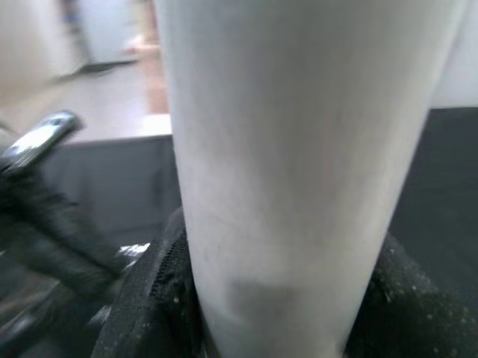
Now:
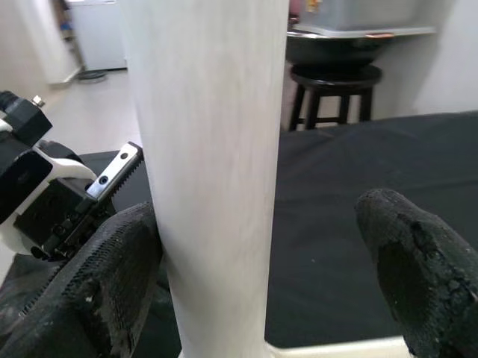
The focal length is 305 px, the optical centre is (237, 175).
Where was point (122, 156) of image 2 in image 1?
moved
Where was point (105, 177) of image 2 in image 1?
moved
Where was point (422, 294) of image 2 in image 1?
on the gripper
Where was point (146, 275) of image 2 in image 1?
on the gripper
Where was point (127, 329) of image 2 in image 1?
on the gripper
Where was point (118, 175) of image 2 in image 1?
moved
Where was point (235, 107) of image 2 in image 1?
moved
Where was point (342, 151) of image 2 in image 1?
hidden
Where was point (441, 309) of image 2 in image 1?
on the gripper
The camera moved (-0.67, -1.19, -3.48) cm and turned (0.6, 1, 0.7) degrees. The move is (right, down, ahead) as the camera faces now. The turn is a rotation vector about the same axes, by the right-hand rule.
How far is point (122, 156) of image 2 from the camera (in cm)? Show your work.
Same point in image 1: it moved, so can't triangulate
Depth by eye ≈ 19.7 cm
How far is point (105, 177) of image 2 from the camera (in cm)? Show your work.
Same point in image 1: it moved, so can't triangulate
Depth by eye ≈ 18.7 cm
